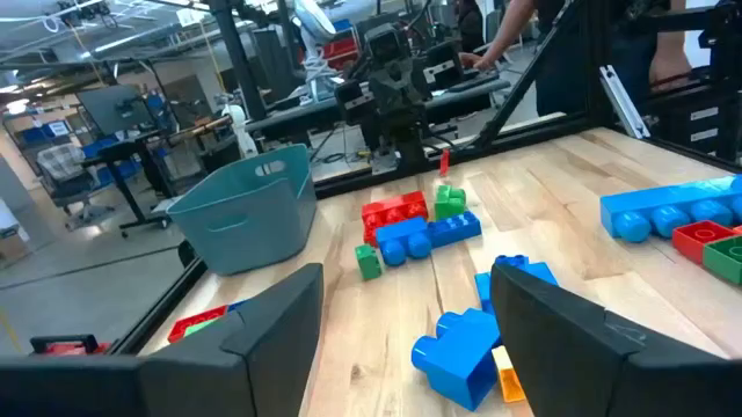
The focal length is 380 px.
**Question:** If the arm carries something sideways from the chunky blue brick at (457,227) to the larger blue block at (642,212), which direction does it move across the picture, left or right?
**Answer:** right

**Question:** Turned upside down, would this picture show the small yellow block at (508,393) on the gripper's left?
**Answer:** yes

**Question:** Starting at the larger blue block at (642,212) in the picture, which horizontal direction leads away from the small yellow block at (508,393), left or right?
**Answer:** right

